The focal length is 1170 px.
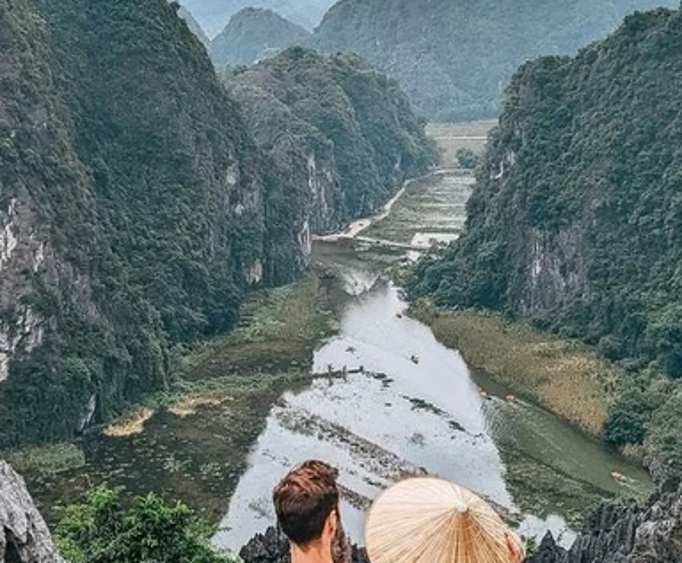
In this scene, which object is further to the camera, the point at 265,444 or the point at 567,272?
the point at 567,272

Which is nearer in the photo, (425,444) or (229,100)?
(425,444)

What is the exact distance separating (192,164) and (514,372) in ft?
75.2

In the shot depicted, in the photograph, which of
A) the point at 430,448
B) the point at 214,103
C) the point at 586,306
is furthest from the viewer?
the point at 214,103

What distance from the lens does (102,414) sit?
135 ft

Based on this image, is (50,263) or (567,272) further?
(567,272)

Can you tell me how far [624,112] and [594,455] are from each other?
2839 centimetres

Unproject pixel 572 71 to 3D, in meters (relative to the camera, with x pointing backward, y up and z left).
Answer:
(-64.58, 11.33, -12.59)

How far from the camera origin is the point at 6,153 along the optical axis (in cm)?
4286

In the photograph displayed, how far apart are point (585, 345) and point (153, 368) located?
60.5ft

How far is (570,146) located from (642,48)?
5978 millimetres

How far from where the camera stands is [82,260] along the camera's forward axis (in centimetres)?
4549

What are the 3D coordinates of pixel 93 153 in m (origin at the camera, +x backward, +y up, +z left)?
(-56.66, 6.11, 11.92)

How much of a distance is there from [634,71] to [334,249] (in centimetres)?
2380

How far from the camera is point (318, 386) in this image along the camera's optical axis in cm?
4252

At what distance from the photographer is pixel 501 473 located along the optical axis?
32865 mm

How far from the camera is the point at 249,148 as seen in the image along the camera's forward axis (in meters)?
68.0

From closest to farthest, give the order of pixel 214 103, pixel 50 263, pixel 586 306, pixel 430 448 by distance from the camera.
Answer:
pixel 430 448 < pixel 50 263 < pixel 586 306 < pixel 214 103

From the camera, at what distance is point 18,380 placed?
3970 centimetres

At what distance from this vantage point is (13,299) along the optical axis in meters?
41.3

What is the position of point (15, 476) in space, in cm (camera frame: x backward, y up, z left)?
(-509, -86, 144)

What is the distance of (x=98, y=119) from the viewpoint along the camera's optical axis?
192ft

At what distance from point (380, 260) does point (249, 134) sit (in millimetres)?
10799
